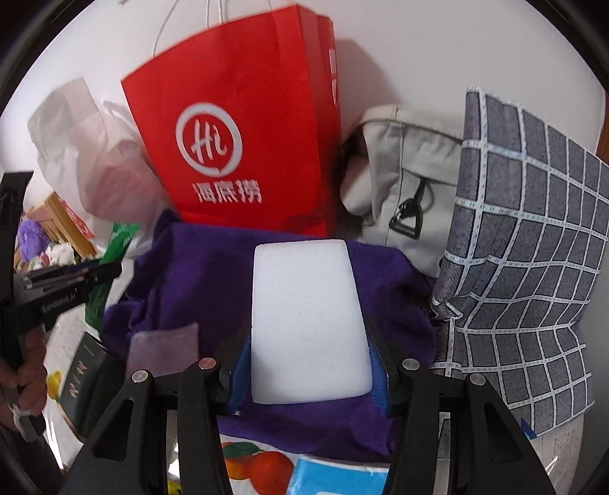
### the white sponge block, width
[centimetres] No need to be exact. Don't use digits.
Five centimetres

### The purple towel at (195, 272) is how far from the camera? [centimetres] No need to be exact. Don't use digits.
Twenty-nine centimetres

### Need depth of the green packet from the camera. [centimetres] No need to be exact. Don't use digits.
Nineteen centimetres

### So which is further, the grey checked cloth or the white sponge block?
The grey checked cloth

